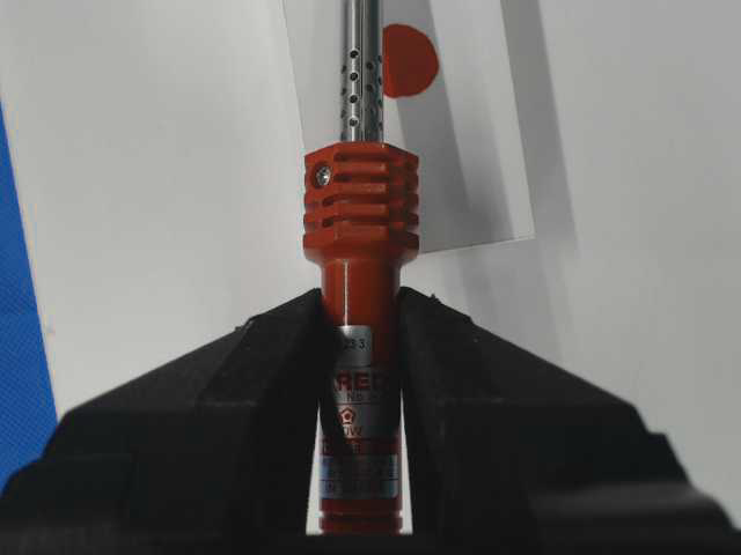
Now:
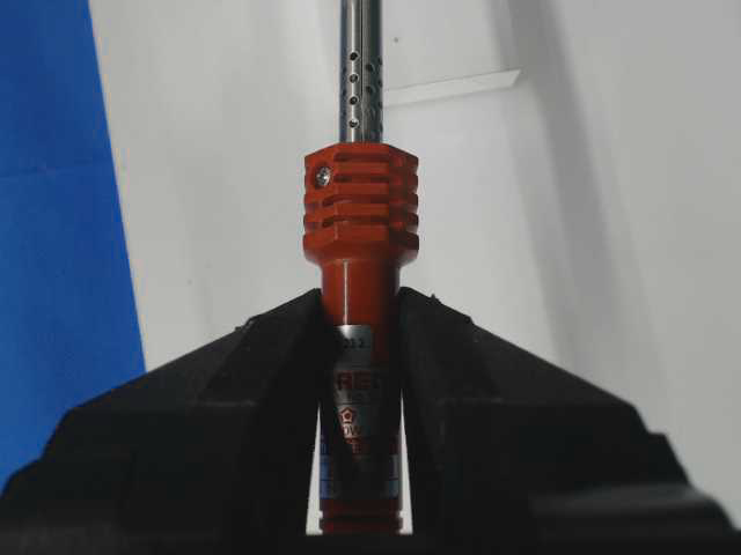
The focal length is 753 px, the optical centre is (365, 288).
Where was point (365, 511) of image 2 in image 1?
moved
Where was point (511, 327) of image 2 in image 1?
hidden
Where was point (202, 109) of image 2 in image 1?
[145, 255]
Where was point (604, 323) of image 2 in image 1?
hidden
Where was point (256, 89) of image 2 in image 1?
[211, 232]
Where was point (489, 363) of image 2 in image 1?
on the gripper
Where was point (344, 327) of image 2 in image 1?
moved
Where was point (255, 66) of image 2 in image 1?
[209, 202]
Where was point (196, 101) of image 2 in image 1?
[138, 245]
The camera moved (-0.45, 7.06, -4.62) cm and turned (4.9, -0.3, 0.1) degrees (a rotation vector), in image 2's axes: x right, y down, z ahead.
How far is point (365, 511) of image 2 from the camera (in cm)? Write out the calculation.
Same point in image 1: it moved, so can't triangulate
Depth ~ 14.0 cm
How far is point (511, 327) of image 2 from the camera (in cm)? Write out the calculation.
Same point in image 1: hidden, so can't triangulate
Depth ~ 24.6 cm
